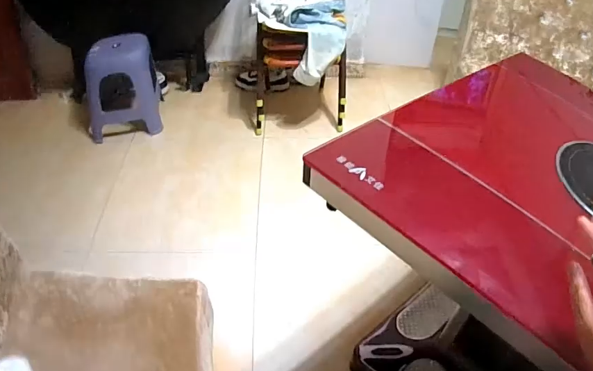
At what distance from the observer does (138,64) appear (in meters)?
1.698

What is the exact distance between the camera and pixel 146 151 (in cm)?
176.5

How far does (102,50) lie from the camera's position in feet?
5.443

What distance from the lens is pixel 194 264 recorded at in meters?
1.318

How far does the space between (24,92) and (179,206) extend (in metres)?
1.482

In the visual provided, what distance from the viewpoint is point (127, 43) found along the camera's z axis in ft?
5.485

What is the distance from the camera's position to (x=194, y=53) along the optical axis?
6.542ft

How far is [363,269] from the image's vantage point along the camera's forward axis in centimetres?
127.1

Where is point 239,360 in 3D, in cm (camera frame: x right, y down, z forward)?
(-16.1, 46.3, 107.1)

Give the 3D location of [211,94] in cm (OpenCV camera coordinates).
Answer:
(-42.9, -45.2, 208.0)

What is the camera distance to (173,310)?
785 millimetres

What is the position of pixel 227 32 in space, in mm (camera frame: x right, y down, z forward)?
(-343, -739, 1964)

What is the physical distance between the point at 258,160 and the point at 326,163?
3.583ft

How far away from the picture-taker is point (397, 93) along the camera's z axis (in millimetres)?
2203
